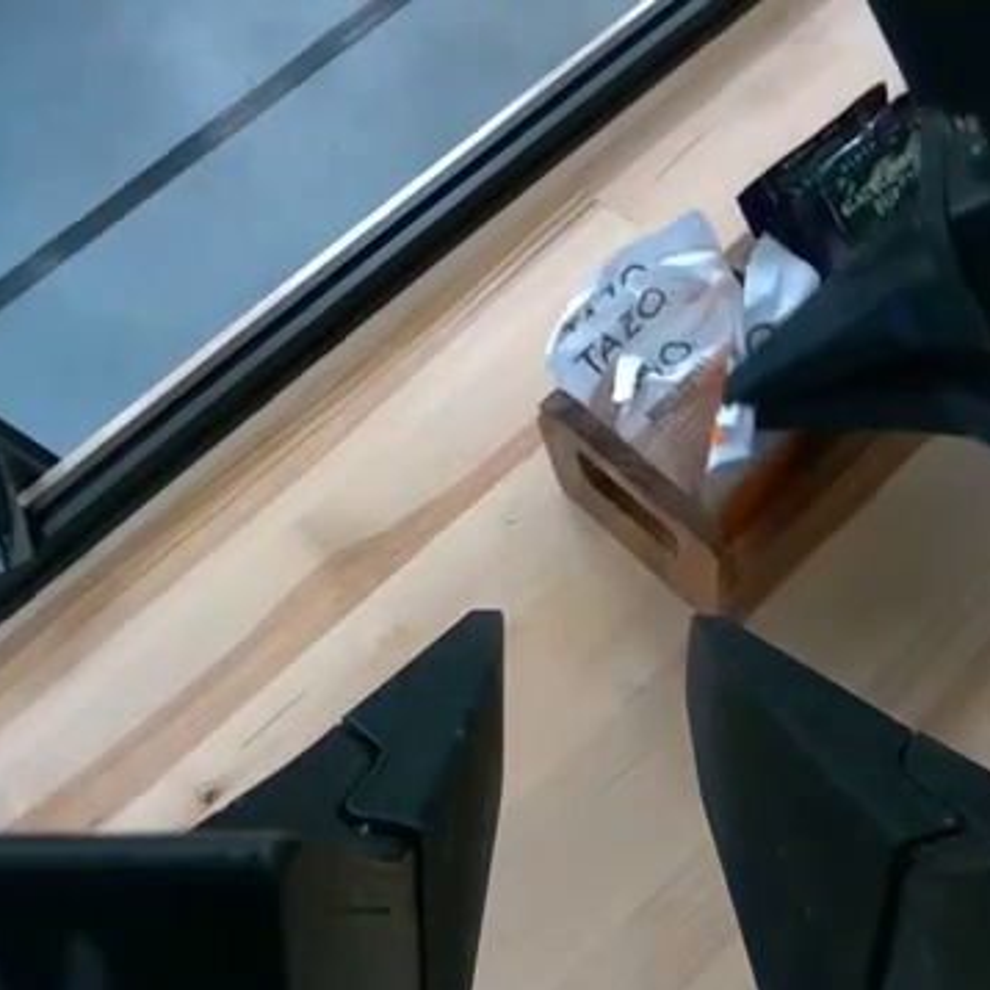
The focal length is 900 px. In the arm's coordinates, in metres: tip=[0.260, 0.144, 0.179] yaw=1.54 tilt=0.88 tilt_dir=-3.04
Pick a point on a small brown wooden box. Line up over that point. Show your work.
Small brown wooden box: pixel (723, 551)
Spot straight below the gripper: (664, 870)
Error right in the picture: about 0.024 m
Error up in the picture: about 0.074 m
Picture right, in the arm's axes = (cos(yaw), sin(yaw)) = (cos(1.54), sin(1.54)) = (0.031, 1.000)
Picture up, in the arm's axes = (-sin(yaw), cos(yaw)) = (-1.000, 0.031)
Move = error right * picture right + error up * picture up = 0.024 * (0.031, 1.000) + 0.074 * (-1.000, 0.031) = (-0.073, 0.026) m
Goal = tip + move = (0.260, 0.144) + (-0.073, 0.026) = (0.187, 0.170) m
Distance to move = sqrt((-0.073)^2 + 0.026^2) = 0.077 m
Lined up before moving (within 0.02 m)? 0.077 >= 0.02, so no
